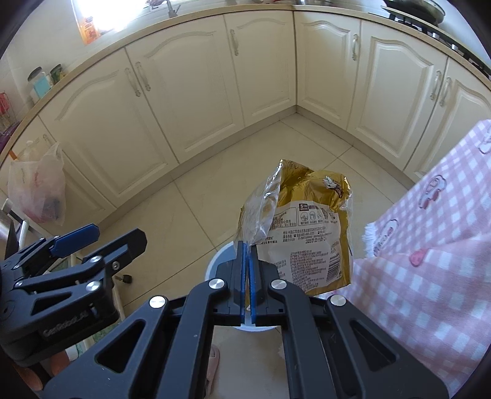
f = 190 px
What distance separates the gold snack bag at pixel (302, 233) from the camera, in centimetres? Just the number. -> 12.8
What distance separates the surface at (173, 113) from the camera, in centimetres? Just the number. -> 75.3
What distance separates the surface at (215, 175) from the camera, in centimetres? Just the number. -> 100.4
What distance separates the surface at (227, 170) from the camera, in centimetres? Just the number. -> 101.0
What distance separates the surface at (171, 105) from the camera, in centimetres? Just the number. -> 72.1
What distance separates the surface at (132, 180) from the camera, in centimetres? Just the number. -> 84.4
